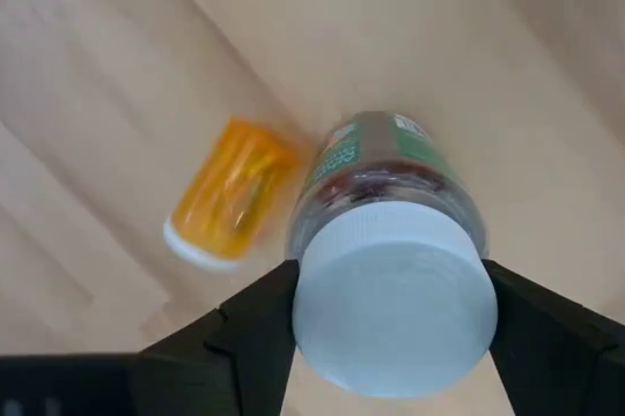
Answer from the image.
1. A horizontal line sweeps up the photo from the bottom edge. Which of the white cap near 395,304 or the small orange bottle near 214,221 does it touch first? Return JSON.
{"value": "the white cap"}
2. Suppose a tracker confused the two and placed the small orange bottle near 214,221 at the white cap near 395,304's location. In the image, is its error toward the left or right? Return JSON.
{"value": "right"}
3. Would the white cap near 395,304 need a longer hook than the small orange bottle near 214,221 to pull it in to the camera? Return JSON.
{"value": "no"}
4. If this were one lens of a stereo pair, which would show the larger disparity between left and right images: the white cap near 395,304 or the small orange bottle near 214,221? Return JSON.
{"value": "the white cap"}
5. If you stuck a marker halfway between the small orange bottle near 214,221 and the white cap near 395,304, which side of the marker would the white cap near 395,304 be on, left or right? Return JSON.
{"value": "right"}
